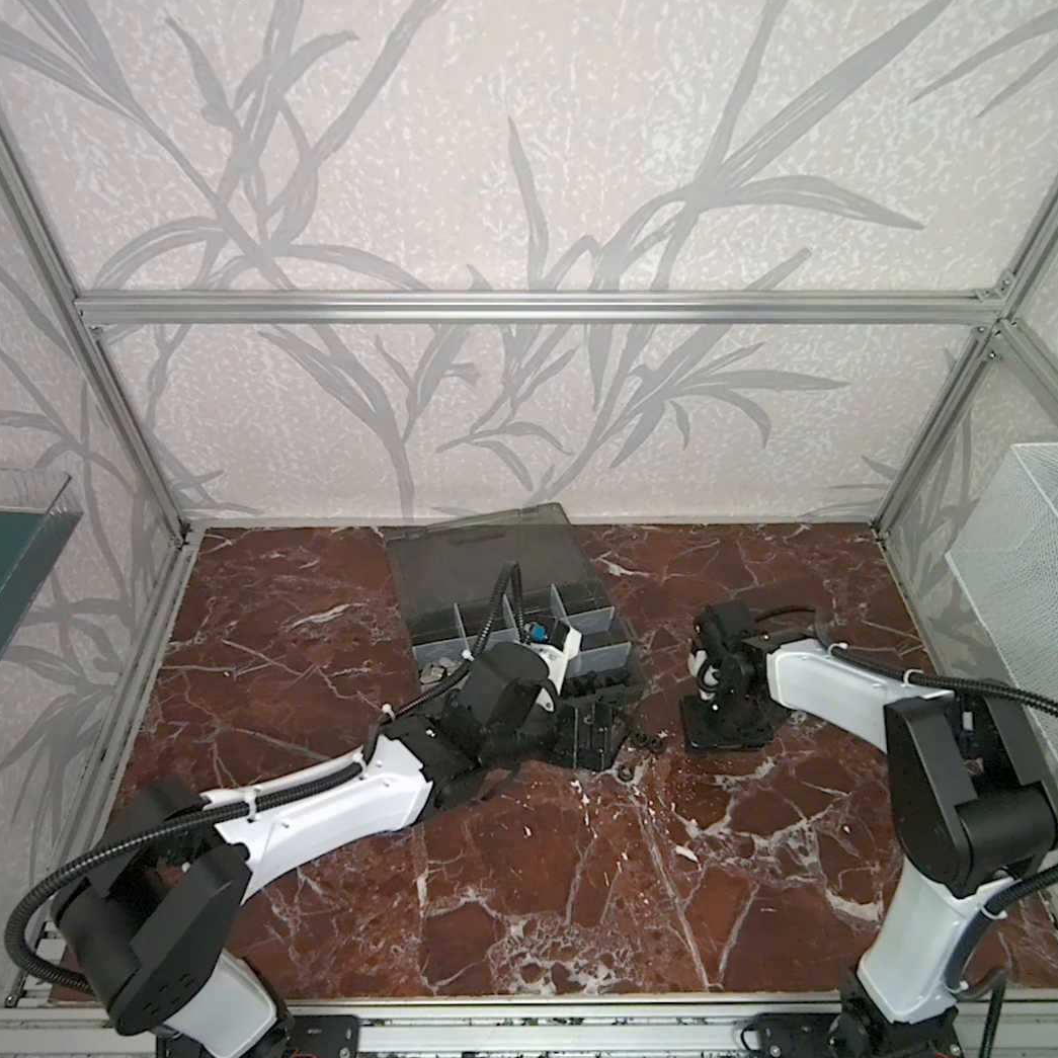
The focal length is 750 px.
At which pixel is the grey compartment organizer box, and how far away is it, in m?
(444, 609), 1.055 m
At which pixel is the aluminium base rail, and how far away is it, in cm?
(1029, 1051), 76.8 cm
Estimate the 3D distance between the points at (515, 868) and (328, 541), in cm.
61.5
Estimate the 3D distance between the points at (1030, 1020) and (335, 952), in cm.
74.4
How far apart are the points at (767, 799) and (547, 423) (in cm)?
61.5
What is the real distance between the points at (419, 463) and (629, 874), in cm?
68.4
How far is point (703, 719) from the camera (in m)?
0.895
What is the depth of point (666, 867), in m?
0.880
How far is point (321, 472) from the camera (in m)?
1.209
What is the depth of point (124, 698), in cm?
108.8
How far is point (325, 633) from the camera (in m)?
1.102
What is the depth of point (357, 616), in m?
1.126
